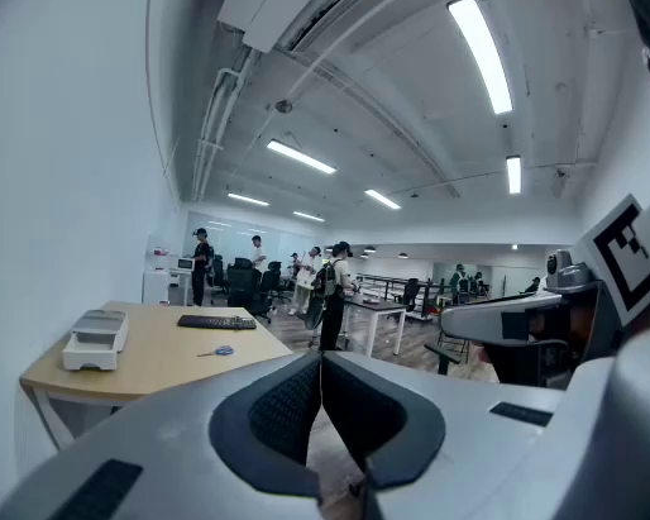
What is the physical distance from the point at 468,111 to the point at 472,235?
3.15 meters

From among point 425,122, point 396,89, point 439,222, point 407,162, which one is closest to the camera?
point 396,89

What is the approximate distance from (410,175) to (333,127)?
216.7cm

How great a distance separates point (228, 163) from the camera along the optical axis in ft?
14.68

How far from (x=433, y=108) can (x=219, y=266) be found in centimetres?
544.0

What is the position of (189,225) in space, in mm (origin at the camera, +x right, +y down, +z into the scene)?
(-3901, -982, 4743)

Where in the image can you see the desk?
(149, 348)

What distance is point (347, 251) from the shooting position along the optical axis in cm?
250.0

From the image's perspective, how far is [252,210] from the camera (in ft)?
17.76

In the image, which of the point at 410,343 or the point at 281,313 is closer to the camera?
the point at 410,343

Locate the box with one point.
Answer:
(96,340)

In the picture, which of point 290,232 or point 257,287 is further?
point 290,232

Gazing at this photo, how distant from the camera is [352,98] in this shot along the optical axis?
2011 millimetres

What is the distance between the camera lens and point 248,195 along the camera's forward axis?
17.158 ft

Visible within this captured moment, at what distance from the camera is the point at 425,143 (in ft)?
9.07

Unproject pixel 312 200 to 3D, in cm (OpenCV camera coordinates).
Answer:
(-37.8, -191.1, 597.3)

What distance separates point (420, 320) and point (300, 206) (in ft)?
15.74

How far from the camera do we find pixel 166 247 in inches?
74.74

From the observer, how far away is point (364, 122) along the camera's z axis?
2.69m
